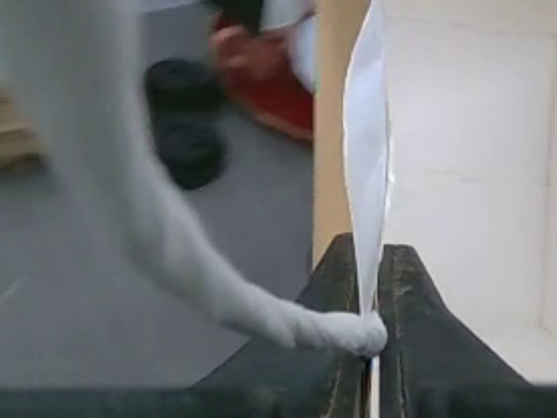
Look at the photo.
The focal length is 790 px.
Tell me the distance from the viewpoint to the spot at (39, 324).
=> 69.0 cm
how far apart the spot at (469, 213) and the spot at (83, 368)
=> 40.2 cm
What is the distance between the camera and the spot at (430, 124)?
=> 37.4 cm
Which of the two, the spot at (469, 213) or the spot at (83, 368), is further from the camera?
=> The spot at (83, 368)
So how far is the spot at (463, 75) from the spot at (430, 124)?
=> 2.9 cm
